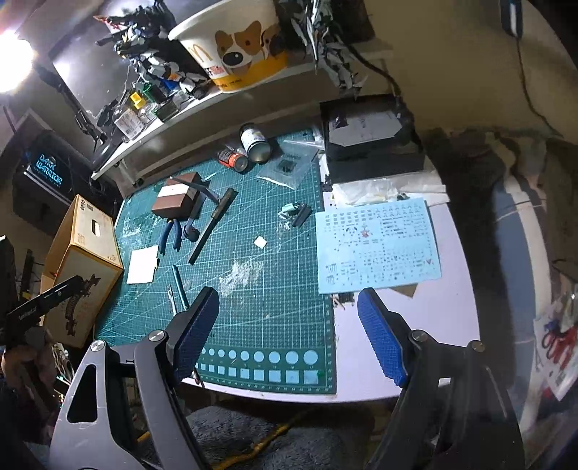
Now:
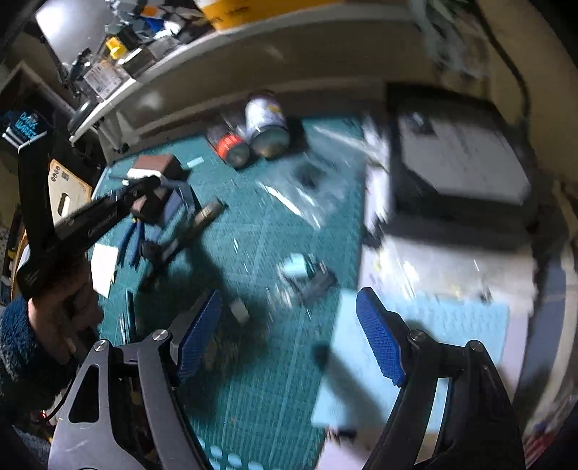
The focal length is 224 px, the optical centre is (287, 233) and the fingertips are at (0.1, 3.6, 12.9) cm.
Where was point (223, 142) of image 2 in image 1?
[231, 157]
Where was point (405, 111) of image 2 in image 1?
[332, 117]
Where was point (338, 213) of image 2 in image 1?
[306, 179]
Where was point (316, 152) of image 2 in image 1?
[288, 154]
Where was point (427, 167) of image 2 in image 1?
[340, 139]
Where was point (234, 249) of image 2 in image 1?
[251, 214]
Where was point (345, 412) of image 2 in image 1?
[337, 279]
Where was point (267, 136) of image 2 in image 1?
[257, 149]
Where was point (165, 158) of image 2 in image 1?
[190, 174]
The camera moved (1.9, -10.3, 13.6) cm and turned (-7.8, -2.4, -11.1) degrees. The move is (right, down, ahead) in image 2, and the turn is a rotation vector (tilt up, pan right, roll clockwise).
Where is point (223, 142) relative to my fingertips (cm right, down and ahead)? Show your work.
Same point in image 1: (231, 157)
Lens distortion: too large to triangulate
Depth: about 22.7 cm
Right of the camera: about -7.1 cm
Down from the camera: about -10.0 cm
Offset = (right, down, depth) - fingertips = (-7.1, -10.0, 22.7) - (0.1, 3.6, 12.9) = (-7.2, -13.6, 9.8) cm
Would closing now pinch that exact spot? no
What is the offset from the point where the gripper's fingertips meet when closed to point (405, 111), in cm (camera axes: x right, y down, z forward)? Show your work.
Same point in image 1: (332, 117)
Lens distortion: too large to triangulate
Depth: about 15.9 cm
Right of the camera: about 10.7 cm
Down from the camera: about -11.0 cm
Offset = (right, down, depth) - fingertips = (10.7, -11.0, 15.9) - (0.1, 3.6, 12.9) = (10.6, -14.6, 3.0) cm
Would closing now pinch that exact spot? no
